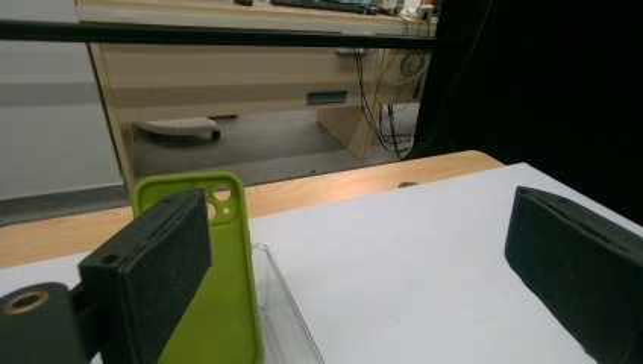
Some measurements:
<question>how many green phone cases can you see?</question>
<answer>there's one green phone case.</answer>
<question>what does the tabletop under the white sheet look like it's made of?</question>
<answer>light wood</answer>
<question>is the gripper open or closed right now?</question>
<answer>it's open</answer>
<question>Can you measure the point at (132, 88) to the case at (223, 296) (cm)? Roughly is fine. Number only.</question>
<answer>122</answer>
